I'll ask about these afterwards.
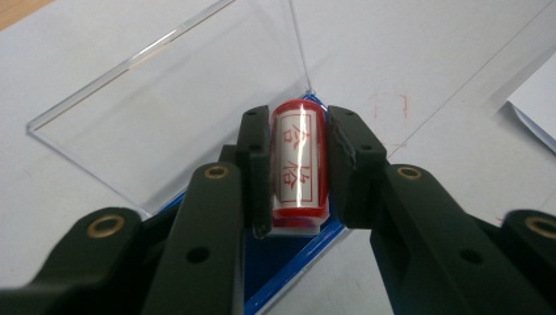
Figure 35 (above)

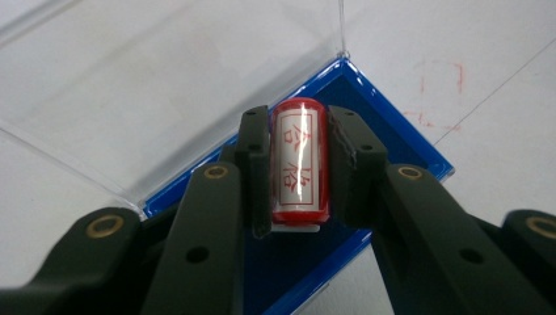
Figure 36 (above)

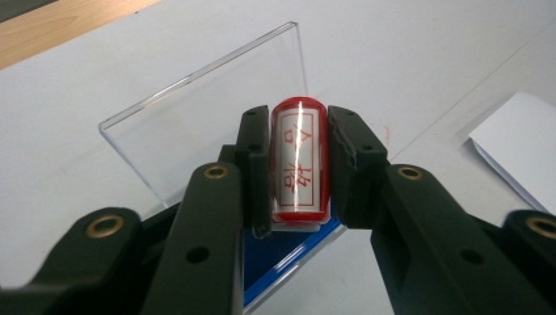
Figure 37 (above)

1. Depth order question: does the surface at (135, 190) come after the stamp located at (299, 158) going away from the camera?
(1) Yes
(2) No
(1) Yes
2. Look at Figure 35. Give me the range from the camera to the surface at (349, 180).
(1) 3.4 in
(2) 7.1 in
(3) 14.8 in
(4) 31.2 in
(1) 3.4 in
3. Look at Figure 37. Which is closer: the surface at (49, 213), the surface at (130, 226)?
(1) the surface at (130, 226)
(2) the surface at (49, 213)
(1) the surface at (130, 226)
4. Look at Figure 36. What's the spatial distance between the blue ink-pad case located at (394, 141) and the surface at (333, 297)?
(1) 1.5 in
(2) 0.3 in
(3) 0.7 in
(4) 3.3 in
(4) 3.3 in
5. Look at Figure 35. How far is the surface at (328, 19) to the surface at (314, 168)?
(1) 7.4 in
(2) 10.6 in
(1) 7.4 in
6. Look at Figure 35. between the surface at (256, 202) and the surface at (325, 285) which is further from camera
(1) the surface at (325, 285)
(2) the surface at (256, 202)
(1) the surface at (325, 285)
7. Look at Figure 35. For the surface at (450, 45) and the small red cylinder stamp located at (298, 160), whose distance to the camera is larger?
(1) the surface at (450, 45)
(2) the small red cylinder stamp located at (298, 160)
(1) the surface at (450, 45)
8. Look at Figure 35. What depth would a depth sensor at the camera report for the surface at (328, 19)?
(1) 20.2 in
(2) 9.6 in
(2) 9.6 in
